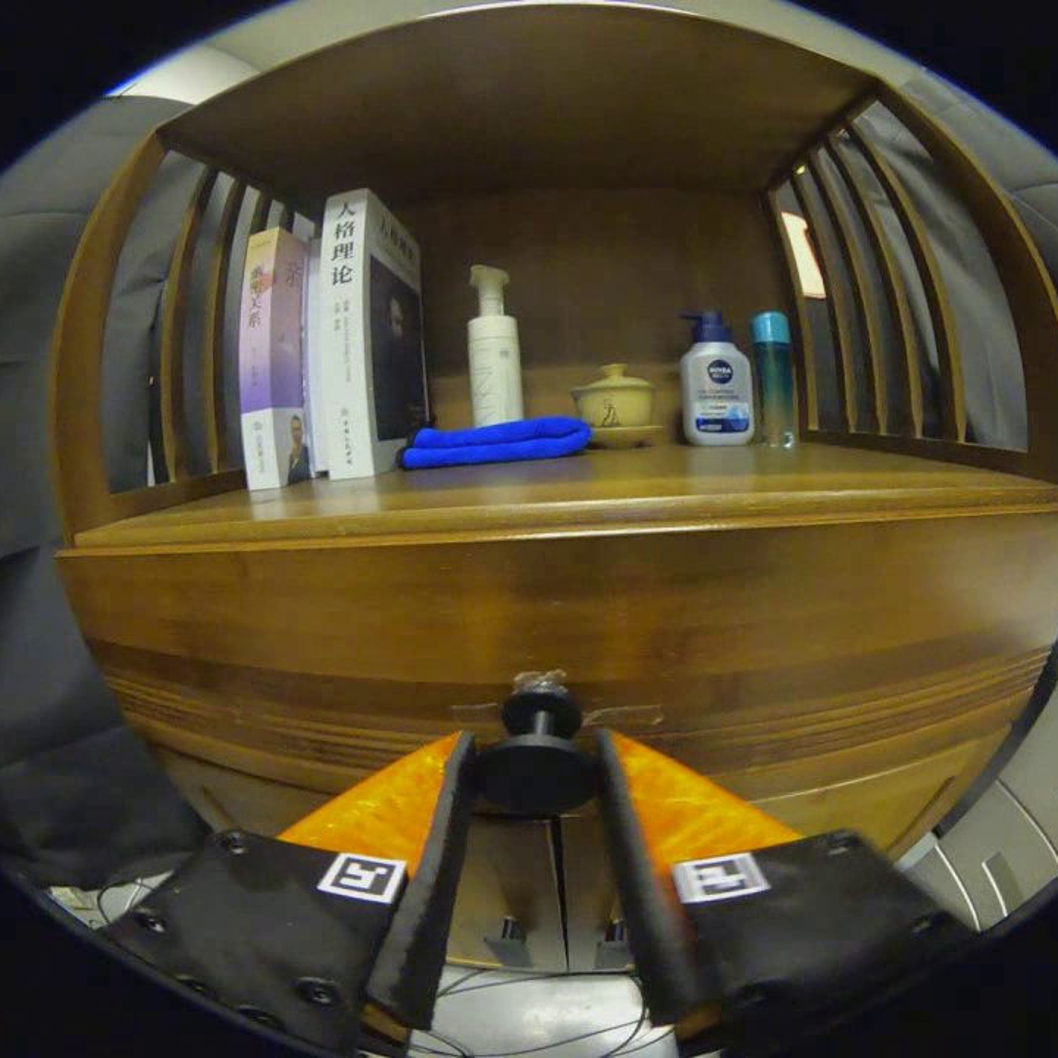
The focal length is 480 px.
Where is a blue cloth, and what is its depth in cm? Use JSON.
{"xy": [537, 438], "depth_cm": 33.5}
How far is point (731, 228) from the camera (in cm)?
39.3
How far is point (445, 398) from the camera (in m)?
0.465
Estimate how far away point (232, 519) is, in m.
0.171
